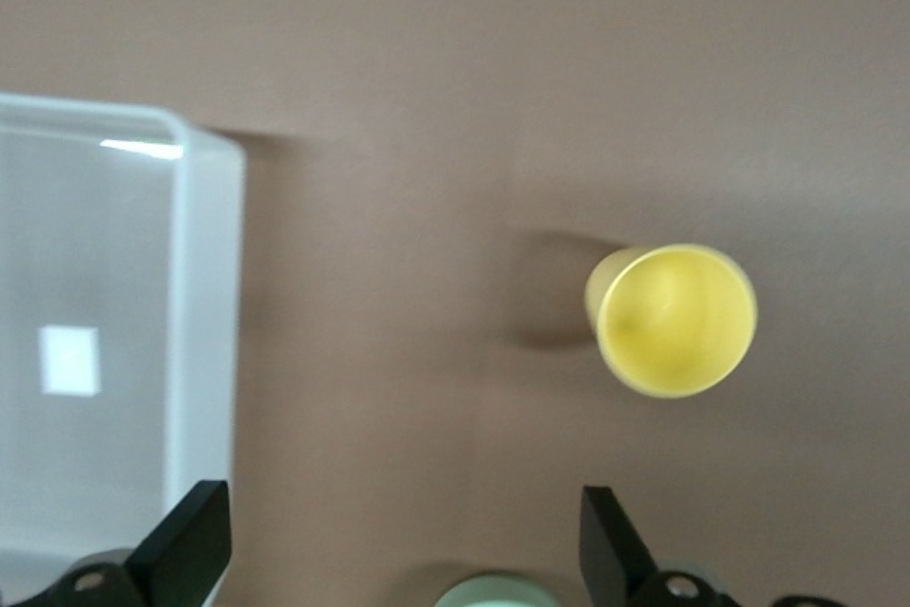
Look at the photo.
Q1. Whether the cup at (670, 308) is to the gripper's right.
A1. yes

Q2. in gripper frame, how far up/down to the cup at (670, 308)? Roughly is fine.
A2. Up 3 cm.

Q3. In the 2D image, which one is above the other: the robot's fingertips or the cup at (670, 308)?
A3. The cup at (670, 308).

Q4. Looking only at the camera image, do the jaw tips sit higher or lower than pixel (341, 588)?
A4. Higher.

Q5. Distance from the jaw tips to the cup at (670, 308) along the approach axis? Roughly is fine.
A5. 21 cm.

